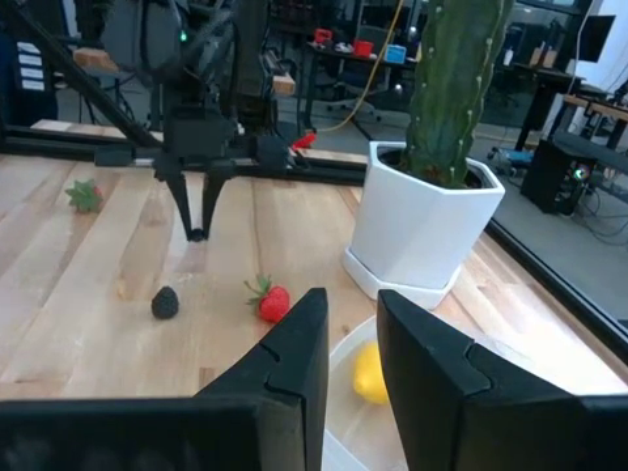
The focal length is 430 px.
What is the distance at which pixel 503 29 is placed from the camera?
0.340 metres

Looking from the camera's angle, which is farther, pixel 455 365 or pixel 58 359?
pixel 58 359

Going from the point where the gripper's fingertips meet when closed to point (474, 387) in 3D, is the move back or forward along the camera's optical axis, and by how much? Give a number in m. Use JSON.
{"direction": "back", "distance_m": 0.050}

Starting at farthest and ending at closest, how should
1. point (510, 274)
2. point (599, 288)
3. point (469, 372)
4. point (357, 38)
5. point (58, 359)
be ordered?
point (357, 38), point (599, 288), point (510, 274), point (58, 359), point (469, 372)

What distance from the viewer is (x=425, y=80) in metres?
0.376

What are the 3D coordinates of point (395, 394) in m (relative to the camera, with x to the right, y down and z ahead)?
(0.017, 0.033, 0.089)

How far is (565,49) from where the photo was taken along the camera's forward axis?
11.963 ft

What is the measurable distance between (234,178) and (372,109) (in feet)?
12.024

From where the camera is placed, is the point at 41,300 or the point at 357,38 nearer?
the point at 41,300

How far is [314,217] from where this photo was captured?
594mm

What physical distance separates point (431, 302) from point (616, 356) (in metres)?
0.190

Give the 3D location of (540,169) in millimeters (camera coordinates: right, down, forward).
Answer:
(1903, -554, 3530)

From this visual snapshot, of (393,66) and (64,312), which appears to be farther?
(393,66)

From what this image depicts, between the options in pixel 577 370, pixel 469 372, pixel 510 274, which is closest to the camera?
pixel 469 372

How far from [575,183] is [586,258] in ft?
3.090

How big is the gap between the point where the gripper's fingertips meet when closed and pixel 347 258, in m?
0.367

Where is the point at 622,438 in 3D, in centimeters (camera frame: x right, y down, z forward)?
(2.6, 1.7, 3.6)

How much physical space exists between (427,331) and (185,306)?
0.341 meters

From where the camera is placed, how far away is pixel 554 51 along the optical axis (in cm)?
370.2

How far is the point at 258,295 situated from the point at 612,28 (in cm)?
448.6

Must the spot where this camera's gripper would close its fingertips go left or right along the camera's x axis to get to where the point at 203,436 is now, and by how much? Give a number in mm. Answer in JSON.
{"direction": "left", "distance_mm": 22}

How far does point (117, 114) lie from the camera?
2.103ft

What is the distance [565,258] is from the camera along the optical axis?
2.651 meters

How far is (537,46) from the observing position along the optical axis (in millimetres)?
3744

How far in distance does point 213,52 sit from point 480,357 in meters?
0.369

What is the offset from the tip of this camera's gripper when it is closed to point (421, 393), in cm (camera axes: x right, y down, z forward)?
(0.6, 0.8, -3.6)

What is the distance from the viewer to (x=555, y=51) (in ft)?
12.122
